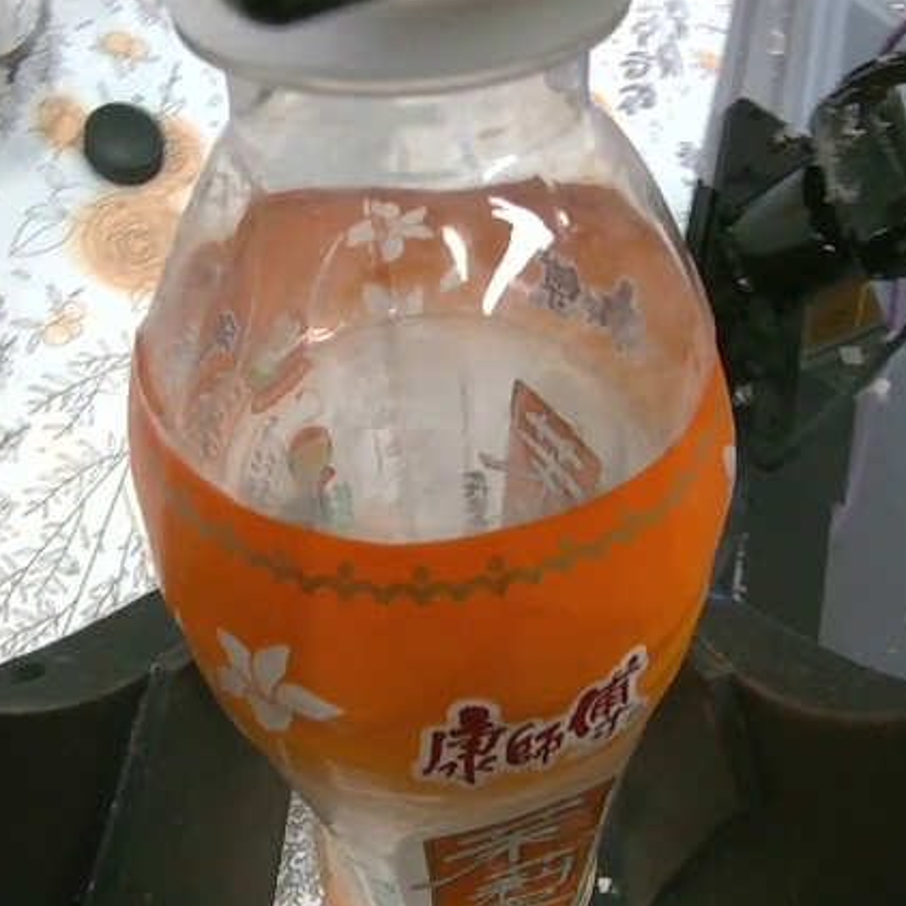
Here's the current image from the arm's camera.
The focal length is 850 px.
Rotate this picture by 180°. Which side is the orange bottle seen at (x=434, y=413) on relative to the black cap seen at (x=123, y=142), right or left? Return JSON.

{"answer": "left"}

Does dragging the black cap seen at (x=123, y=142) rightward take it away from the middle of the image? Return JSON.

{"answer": "no"}

